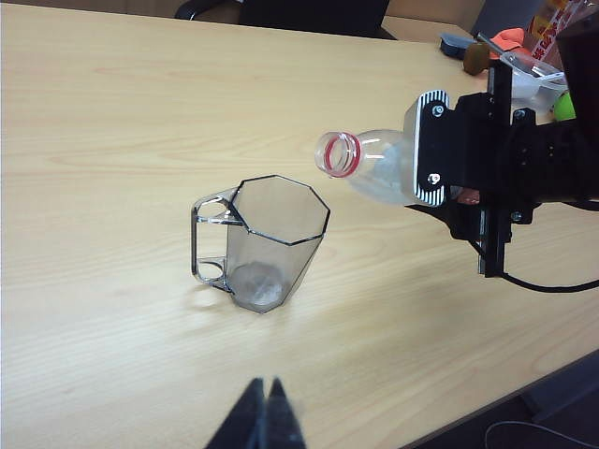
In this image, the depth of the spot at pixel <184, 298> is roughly 37.4 cm.
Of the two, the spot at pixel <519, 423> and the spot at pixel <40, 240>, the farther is the spot at pixel <519, 423>.
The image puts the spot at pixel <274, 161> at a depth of 55.7 cm.
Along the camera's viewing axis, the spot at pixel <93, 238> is 39.5 cm out.
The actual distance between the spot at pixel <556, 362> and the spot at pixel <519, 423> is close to 104.8 cm.
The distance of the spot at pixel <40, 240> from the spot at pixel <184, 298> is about 13.8 cm.
